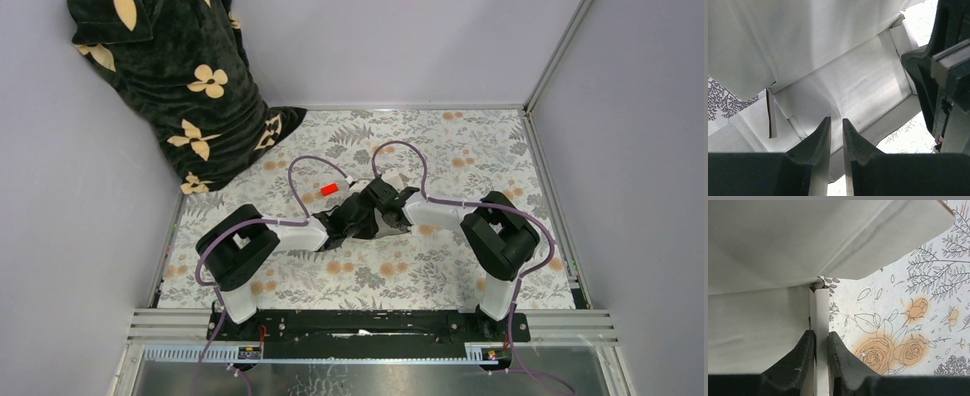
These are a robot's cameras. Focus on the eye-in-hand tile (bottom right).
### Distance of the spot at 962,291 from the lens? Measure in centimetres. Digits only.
21

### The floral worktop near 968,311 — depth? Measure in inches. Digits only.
9

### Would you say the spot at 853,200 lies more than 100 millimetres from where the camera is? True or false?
True

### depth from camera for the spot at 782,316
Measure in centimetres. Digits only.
15

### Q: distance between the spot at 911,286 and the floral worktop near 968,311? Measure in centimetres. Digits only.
8

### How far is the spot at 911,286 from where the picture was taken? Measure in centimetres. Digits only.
19

